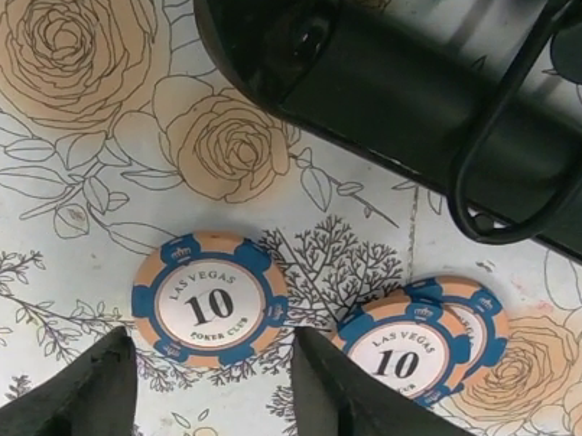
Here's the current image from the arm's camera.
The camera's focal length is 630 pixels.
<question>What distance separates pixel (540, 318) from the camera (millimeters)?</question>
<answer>176 mm</answer>
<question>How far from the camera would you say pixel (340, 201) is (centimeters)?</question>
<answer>15.2 cm</answer>
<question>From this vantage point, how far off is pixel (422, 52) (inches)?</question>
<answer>4.7 in</answer>
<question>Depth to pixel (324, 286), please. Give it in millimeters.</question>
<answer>162 mm</answer>
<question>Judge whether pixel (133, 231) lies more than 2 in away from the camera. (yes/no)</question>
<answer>yes</answer>
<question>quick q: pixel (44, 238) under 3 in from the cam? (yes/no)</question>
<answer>no</answer>
